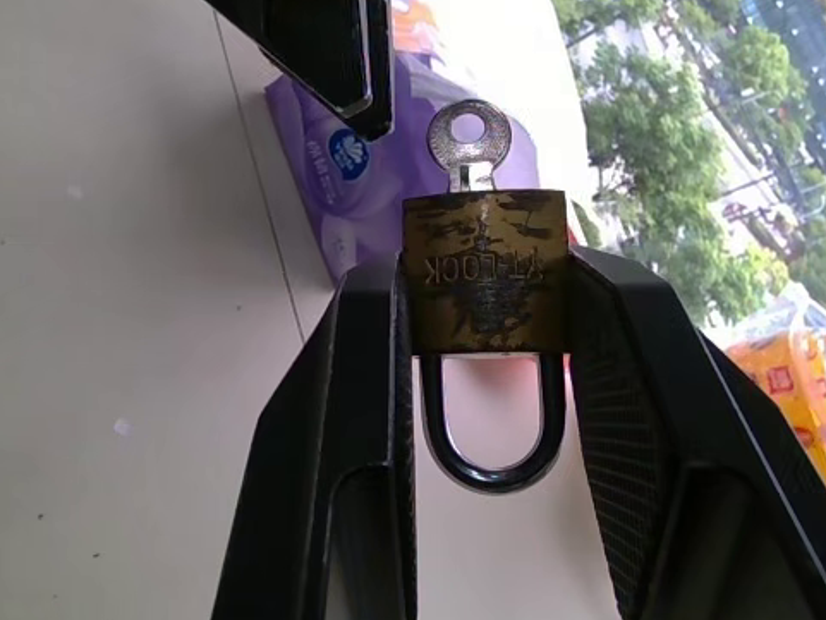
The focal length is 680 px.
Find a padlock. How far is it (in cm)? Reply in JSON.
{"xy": [485, 249], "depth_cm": 9.5}
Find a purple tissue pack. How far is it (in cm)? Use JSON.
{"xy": [354, 184], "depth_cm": 31.0}
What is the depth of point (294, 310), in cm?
32.4
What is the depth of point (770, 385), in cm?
37.1
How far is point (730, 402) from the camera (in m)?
0.064
